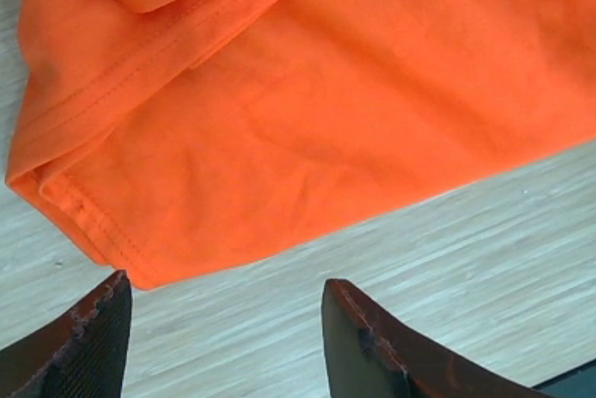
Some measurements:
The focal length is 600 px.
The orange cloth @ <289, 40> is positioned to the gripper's right.
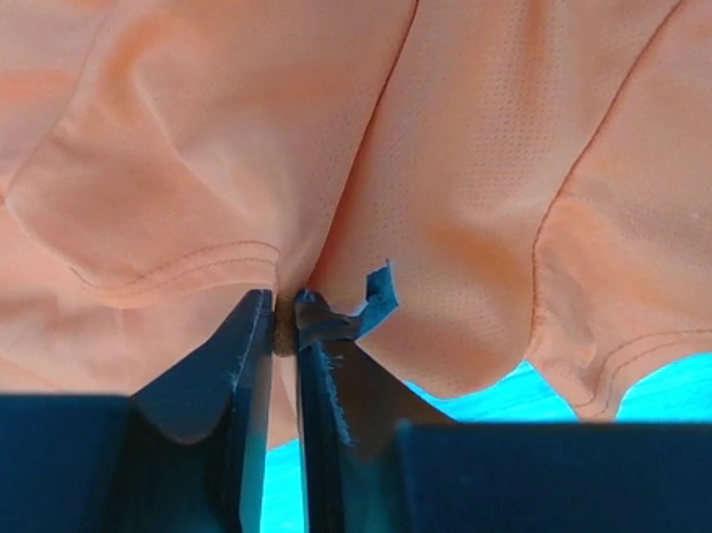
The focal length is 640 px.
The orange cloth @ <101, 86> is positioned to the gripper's left.
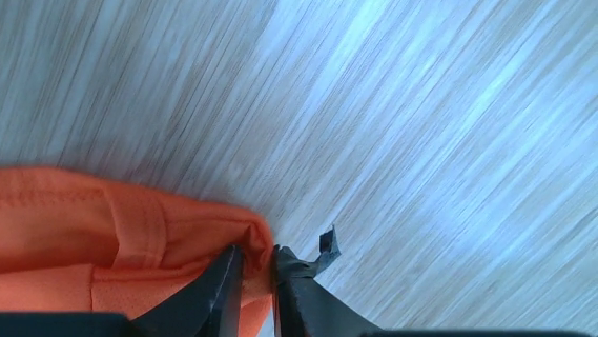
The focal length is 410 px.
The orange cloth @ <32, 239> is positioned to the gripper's left.
